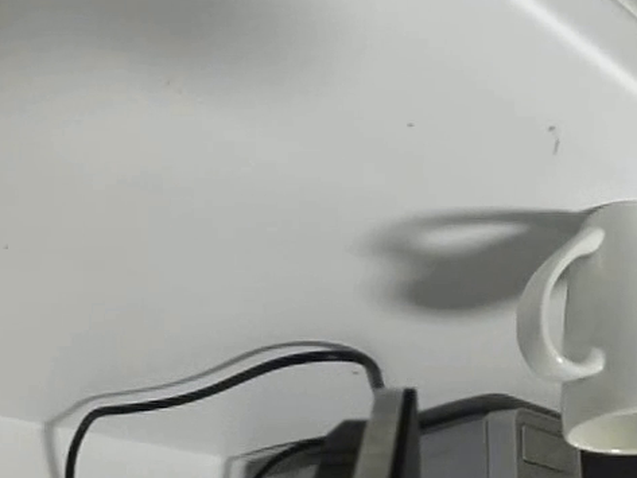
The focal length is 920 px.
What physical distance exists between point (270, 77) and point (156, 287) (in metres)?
0.20

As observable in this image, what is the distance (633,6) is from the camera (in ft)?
1.20

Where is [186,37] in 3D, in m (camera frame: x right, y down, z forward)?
(-0.042, -0.067, 0.326)

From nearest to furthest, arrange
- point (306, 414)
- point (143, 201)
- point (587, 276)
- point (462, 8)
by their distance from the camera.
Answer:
point (462, 8) → point (587, 276) → point (143, 201) → point (306, 414)

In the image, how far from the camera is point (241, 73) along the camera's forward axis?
1.115 ft

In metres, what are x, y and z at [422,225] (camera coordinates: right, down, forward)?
(0.049, -0.006, 0.432)

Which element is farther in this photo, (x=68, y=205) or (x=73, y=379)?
(x=73, y=379)

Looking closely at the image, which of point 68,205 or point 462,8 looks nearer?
point 462,8

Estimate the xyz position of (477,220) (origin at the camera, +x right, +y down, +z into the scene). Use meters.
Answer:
(0.074, -0.009, 0.423)

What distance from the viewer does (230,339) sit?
1.890 feet

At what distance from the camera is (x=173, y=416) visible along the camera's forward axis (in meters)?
0.71

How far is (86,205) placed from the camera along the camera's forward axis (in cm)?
43.6

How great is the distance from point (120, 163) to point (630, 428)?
0.25 meters

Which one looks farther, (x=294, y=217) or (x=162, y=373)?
(x=162, y=373)

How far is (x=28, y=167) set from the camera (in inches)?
16.15

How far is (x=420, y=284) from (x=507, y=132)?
148mm

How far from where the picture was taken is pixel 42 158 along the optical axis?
40.3 centimetres

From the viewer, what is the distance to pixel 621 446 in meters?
0.40

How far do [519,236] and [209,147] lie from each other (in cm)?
15.2

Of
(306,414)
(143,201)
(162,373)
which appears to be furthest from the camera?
(306,414)

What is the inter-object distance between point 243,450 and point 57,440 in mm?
148

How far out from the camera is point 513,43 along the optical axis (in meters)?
0.31

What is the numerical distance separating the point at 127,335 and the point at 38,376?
10.4cm
